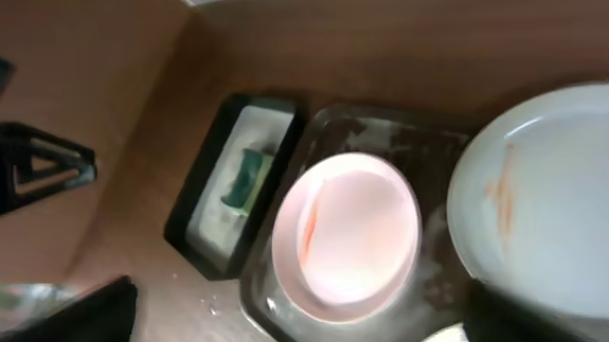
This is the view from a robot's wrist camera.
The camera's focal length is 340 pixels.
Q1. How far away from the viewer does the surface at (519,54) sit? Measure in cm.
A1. Looks like 35.9 centimeters.

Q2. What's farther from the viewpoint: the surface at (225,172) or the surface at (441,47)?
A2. The more distant is the surface at (225,172).

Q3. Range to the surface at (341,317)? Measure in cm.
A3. The camera is 36.3 centimeters from the surface at (341,317).

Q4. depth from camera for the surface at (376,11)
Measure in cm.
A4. 51.5 centimeters.

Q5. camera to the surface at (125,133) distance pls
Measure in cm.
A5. 93.3 centimeters or so.

